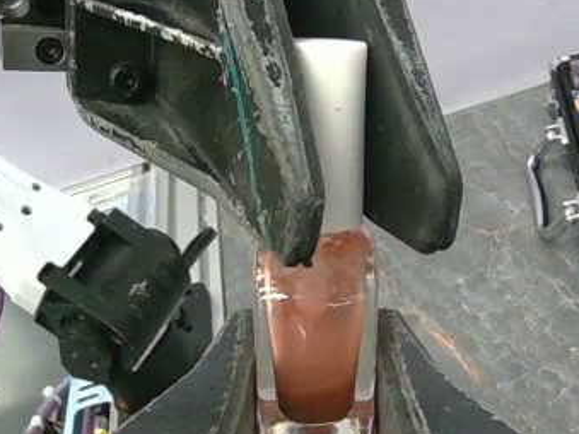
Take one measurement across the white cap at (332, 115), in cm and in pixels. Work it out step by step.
Actual span ≈ 3.0 cm
Endpoints: (332, 40), (332, 233)
Apparent span = 233 − 40 = 193 px
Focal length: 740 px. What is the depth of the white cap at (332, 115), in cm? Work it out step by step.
Depth = focal length × actual span / apparent span = 740 × 3.0 / 193 = 11.5 cm
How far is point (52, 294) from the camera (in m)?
0.42
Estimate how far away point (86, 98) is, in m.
0.15
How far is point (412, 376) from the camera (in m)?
0.10
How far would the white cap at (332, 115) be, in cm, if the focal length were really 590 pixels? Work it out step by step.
Depth = focal length × actual span / apparent span = 590 × 3.0 / 193 = 9.2 cm
